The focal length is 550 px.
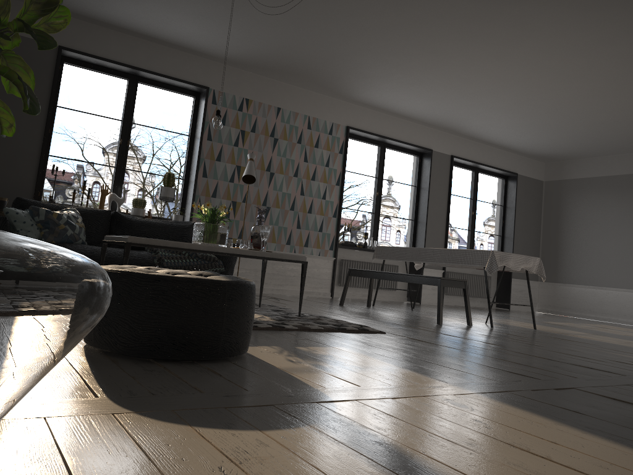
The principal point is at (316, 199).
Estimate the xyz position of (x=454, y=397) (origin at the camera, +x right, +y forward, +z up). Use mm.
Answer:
(512, 2028, -734)

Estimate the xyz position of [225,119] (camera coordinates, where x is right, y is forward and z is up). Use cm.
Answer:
(-122, 733, 109)

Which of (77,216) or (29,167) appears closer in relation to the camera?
(77,216)

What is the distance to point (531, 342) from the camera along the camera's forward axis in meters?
4.47

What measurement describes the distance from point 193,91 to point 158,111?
32.6 metres

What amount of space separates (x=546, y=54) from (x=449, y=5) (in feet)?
5.05

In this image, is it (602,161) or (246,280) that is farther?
(602,161)

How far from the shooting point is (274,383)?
6.40ft

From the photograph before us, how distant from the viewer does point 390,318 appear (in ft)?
18.0

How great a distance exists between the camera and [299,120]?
314 inches

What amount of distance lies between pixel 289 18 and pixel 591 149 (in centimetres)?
660

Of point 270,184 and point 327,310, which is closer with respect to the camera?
point 327,310

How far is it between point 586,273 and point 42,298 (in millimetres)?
11018

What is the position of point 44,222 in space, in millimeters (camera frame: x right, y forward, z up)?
(-2371, 4763, -199)

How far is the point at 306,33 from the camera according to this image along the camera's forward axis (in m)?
6.12

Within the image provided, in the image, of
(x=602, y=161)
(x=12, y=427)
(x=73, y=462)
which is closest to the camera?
(x=73, y=462)

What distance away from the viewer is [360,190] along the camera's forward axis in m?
47.6

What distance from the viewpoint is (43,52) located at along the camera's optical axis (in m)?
6.15

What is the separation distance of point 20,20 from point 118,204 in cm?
513

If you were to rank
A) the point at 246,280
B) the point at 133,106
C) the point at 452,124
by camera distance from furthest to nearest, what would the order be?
the point at 452,124 → the point at 133,106 → the point at 246,280

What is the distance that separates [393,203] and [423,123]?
134ft

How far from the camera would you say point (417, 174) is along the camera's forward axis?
947 centimetres

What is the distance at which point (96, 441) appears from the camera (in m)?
1.20
